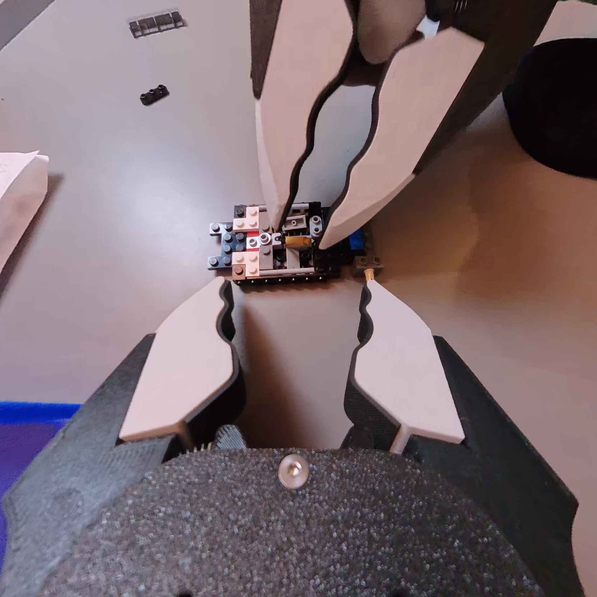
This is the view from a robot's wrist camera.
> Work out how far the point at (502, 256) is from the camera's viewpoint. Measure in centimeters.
16.2
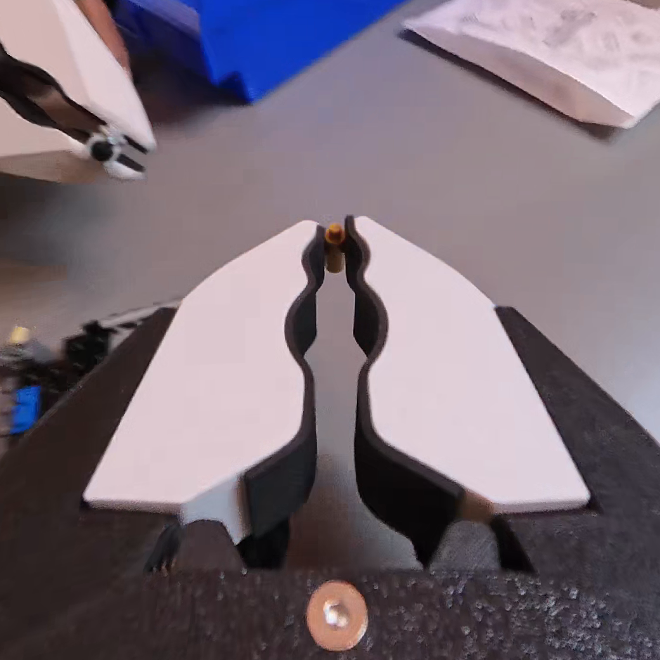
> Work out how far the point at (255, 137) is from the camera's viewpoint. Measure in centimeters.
24.8
